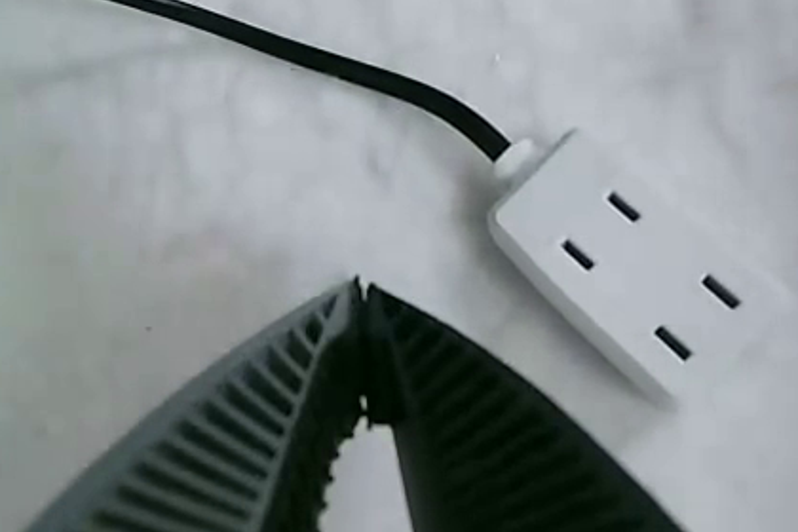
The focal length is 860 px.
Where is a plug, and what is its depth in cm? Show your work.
Pixel: (629, 268)
Edge pixels: (513, 185), (734, 356)
Apparent size = sqrt((734 - 513)^2 + (356 - 185)^2) = 279 px
True size ≈ 4.7 cm
Distance = focal length * true size / apparent size = 860 * 4.7 / 279 = 14.5 cm
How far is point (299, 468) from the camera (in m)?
0.09
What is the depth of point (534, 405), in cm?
10.0
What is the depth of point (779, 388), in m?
0.16
